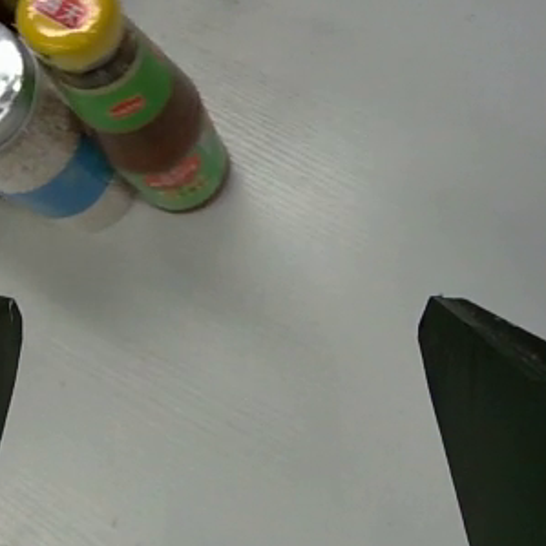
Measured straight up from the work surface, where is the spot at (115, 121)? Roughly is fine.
approximately 134 mm
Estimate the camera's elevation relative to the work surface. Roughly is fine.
approximately 381 mm
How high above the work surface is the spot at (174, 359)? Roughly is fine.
approximately 0 mm
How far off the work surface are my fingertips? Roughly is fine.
approximately 233 mm
